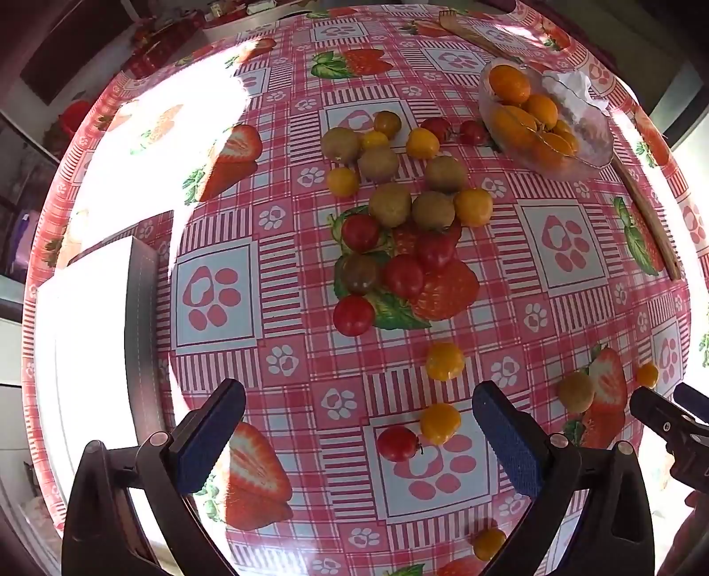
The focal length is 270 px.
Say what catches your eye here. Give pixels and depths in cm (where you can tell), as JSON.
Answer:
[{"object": "glass bowl", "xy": [589, 146]}, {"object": "red tomato", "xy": [397, 443], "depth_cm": 12.3}, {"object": "yellow fruit", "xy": [439, 422], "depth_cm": 12.3}, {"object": "white box", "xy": [97, 336]}]

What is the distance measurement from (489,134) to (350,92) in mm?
128

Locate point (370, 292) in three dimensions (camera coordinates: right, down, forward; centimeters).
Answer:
(0.7, -0.5, 14.4)

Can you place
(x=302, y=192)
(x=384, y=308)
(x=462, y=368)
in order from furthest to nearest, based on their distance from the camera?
(x=302, y=192) > (x=384, y=308) > (x=462, y=368)

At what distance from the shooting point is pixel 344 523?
0.126m

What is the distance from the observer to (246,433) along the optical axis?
14.2 centimetres

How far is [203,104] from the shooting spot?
216 mm

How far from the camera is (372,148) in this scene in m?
0.156

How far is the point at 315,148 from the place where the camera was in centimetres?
18.2

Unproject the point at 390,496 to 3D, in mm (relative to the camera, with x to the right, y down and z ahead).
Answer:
(19, 113, 129)

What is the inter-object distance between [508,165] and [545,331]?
12.6 cm

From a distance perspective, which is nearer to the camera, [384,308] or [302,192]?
[384,308]

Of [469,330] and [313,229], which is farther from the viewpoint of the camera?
[313,229]

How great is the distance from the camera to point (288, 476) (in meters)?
0.135

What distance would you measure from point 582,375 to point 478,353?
73mm

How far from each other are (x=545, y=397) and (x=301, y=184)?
214 millimetres

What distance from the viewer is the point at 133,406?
0.116 m

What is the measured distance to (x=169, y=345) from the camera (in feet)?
0.517
